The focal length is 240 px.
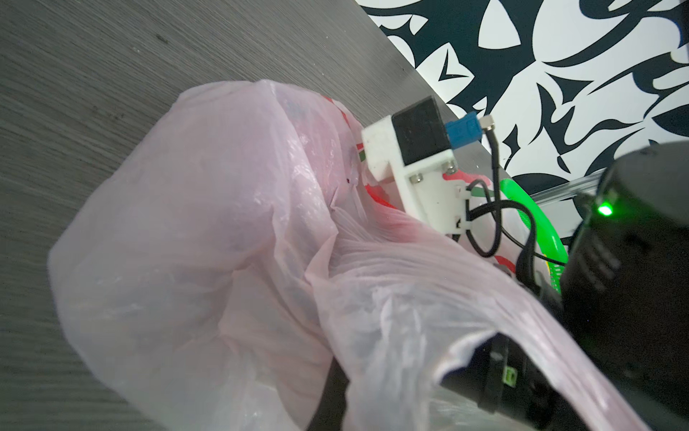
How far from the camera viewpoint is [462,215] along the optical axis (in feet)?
0.455

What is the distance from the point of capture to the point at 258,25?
0.272 meters

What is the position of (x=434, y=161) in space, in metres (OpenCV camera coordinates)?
(0.044, -0.022, 0.128)

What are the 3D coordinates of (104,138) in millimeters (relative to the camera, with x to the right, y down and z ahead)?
(-159, -40, 154)

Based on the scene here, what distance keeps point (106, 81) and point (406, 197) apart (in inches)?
8.42

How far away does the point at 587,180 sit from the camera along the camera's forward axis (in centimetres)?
76.7

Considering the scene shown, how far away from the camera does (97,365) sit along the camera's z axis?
12.2 centimetres

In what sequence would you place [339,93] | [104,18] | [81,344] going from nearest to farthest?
[81,344]
[104,18]
[339,93]

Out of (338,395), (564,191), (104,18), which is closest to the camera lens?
(338,395)

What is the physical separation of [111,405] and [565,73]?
82.2 cm

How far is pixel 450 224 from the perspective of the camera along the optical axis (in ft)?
0.453

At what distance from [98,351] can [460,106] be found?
2.373 ft

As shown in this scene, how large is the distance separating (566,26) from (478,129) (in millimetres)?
571

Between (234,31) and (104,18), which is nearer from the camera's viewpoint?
(104,18)

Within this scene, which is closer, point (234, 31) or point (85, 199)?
point (85, 199)

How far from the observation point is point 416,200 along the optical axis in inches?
5.32

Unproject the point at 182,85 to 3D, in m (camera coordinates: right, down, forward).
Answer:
(-0.139, -0.092, 0.196)

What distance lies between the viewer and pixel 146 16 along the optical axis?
19.5 centimetres

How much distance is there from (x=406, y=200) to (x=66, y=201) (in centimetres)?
18.9

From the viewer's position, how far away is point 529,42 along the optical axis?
0.500 m

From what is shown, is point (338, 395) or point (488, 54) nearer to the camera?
point (338, 395)

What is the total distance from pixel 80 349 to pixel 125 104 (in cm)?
14.2

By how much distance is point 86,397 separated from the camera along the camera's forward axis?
11.8cm
